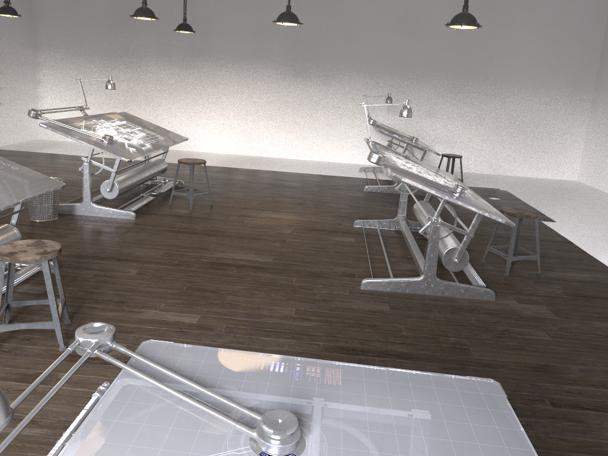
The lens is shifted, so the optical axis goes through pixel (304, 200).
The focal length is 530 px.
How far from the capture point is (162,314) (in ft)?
10.7

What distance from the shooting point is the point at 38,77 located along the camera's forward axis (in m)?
10.1

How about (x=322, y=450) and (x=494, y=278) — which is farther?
(x=494, y=278)

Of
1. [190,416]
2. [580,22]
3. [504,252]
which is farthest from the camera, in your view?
[580,22]

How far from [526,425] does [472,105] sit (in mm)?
8086

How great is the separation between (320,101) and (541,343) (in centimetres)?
727

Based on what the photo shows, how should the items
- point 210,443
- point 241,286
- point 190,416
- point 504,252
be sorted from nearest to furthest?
point 210,443 < point 190,416 < point 241,286 < point 504,252

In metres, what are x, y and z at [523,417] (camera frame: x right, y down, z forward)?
(1.03, 1.02, 2.48)

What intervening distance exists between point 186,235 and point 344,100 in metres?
5.72

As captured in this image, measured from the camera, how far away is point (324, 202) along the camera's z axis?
6616 mm

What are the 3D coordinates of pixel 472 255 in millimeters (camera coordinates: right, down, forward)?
(1579, 509, 4916)

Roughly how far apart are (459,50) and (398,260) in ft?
20.4

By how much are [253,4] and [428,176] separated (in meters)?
6.56

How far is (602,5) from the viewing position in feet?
30.2

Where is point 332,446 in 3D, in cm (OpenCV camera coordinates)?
(6, 48, 103)

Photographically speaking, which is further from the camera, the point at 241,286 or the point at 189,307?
the point at 241,286

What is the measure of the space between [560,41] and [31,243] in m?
9.42

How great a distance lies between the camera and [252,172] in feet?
27.4

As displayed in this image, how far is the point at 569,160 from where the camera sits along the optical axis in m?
9.83

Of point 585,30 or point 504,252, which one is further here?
point 585,30

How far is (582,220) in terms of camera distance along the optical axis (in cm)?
664

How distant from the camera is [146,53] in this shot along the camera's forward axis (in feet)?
32.4

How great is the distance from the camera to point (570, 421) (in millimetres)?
2474
